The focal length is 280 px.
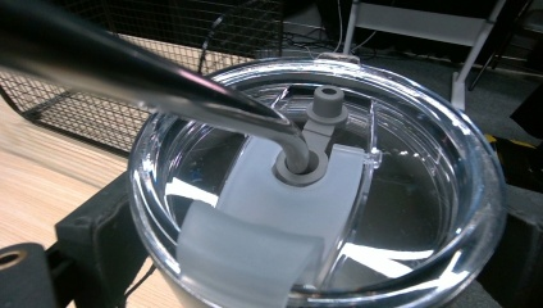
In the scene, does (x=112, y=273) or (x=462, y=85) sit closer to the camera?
(x=112, y=273)

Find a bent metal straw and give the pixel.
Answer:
(154, 77)

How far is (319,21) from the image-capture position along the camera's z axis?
214.6 centimetres

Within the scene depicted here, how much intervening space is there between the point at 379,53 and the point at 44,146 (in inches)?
84.60

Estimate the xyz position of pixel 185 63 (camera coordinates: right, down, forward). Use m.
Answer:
(-0.166, -0.174, 0.537)

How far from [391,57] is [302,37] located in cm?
68.9

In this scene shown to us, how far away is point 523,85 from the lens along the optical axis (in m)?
1.756

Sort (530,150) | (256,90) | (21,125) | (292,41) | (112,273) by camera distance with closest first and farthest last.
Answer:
(112,273), (256,90), (21,125), (530,150), (292,41)

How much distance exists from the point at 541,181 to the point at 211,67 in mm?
1370

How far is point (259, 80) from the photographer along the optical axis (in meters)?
0.127

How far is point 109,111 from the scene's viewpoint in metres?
0.405

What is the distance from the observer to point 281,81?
0.420ft

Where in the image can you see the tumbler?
[448,159]

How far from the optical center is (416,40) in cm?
195.3

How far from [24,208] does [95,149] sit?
0.095 m

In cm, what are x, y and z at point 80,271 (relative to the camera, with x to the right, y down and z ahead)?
(-4.1, 2.5, 6.0)

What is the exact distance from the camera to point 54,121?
0.384 meters

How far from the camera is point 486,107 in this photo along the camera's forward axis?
155.4 cm

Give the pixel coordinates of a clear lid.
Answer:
[333,193]

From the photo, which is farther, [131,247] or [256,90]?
[256,90]
